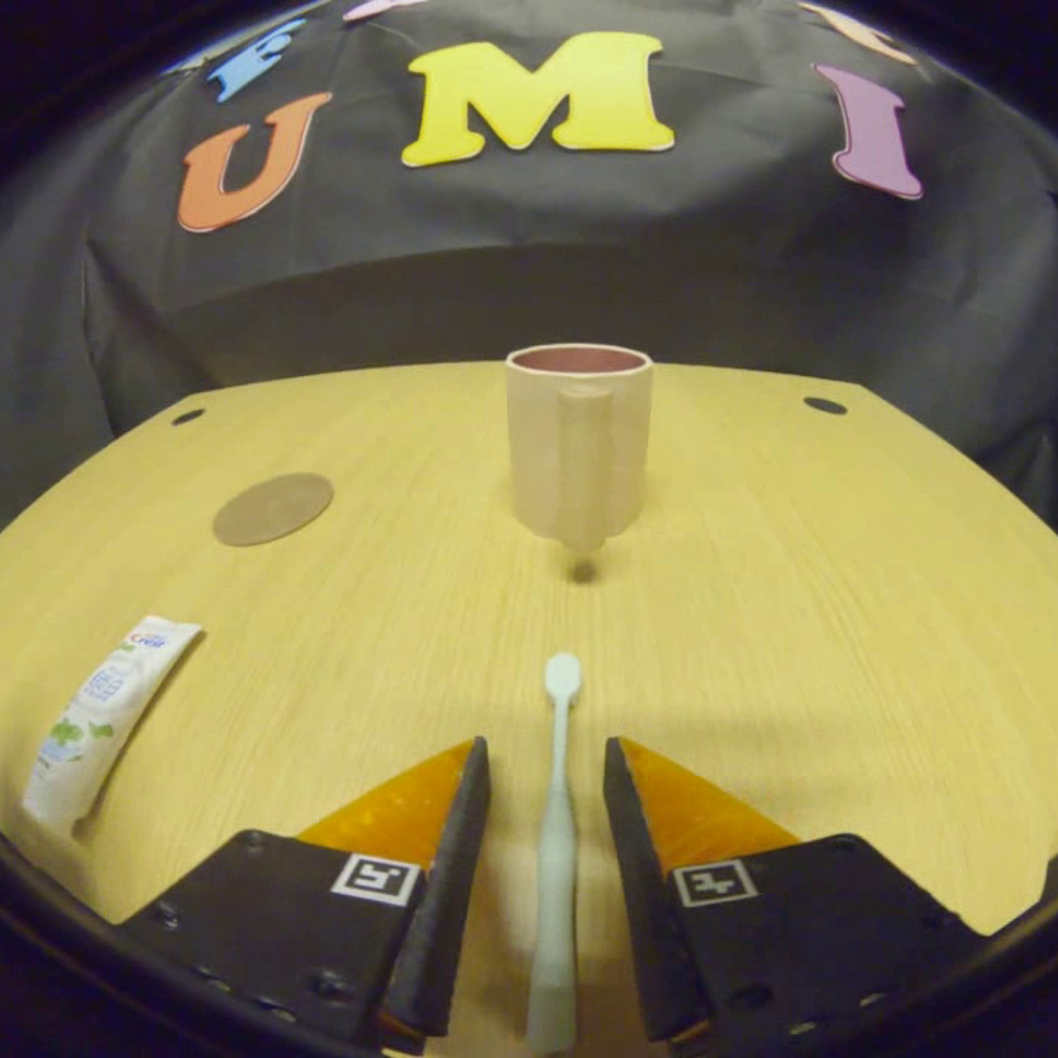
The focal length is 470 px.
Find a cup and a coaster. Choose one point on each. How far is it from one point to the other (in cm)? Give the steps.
Cup: at (603, 394), depth ~ 18.0 cm
Coaster: at (269, 512), depth ~ 29.0 cm
Difference in the image plane ~ 22.9 cm
Depth difference = 29.0 - 18.0 = 11.0 cm
Distance = sqrt(difference in the image plane**2 + depth difference**2) = sqrt(22.9**2 + 11.0**2) = 25.4 cm
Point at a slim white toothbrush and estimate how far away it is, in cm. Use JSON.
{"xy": [557, 894], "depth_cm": 10.3}
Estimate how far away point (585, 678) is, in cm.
18.4
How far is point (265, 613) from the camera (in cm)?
21.0
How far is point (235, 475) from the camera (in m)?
0.343
